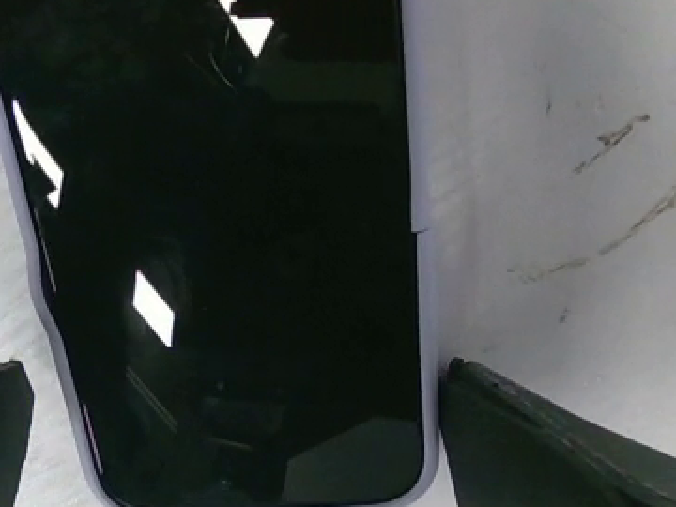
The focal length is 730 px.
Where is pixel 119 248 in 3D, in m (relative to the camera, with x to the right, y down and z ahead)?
(-0.041, -0.001, 0.135)

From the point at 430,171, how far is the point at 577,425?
54mm

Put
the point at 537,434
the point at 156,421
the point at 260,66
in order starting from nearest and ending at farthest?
the point at 537,434, the point at 260,66, the point at 156,421

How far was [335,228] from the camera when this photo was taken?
135 mm

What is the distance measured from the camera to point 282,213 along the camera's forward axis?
133 mm

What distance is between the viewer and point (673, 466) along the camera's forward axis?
96mm

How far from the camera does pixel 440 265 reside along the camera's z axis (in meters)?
0.146

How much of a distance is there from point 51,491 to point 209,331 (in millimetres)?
64

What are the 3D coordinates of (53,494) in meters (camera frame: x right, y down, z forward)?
(-0.068, 0.057, 0.164)

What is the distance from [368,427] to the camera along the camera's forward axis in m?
0.147

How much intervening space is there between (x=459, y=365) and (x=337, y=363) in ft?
0.077

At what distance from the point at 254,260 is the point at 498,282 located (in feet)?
0.158

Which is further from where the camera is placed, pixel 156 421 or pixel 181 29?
pixel 156 421

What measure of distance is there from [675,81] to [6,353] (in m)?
0.141

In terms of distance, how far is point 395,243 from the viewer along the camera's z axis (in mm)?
136

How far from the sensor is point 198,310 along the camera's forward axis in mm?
139

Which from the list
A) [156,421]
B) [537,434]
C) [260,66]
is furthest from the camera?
[156,421]

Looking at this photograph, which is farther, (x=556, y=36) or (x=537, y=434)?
(x=556, y=36)

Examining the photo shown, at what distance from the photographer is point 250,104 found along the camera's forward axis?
0.128m

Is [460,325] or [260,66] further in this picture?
[460,325]

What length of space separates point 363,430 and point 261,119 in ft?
0.212

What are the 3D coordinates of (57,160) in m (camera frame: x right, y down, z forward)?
(-0.052, -0.017, 0.130)

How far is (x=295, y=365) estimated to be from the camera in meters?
0.142
